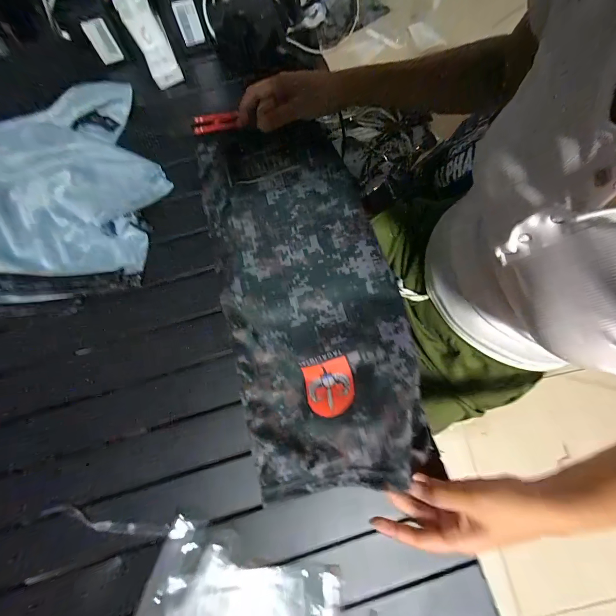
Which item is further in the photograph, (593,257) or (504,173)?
(504,173)

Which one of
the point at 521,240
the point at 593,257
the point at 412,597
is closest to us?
the point at 593,257

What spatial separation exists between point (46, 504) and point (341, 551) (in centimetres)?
33.6

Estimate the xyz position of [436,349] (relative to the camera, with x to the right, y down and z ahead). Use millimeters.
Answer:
(192, 62, 425)

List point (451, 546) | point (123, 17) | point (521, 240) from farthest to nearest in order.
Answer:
point (123, 17), point (451, 546), point (521, 240)

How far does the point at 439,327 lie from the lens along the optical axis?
16.38 inches

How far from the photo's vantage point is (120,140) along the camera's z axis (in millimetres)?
413

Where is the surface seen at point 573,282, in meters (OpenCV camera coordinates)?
(0.181, -0.018, 0.194)

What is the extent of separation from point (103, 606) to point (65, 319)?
12.61 inches

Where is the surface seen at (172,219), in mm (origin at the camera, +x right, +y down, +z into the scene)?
(-186, -122, 391)

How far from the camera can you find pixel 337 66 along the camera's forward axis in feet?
3.26

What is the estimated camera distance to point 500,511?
24.4cm

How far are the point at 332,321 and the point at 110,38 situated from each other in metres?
0.52

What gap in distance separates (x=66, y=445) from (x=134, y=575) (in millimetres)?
161

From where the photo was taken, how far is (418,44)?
1039 mm

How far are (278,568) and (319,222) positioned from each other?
401 mm

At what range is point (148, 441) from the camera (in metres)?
0.33

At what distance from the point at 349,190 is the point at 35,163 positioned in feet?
1.40

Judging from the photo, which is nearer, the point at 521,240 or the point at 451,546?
the point at 521,240

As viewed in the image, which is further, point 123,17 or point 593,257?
point 123,17

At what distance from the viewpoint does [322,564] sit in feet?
1.00

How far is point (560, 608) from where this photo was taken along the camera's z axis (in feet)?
2.19

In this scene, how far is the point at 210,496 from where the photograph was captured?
0.32m
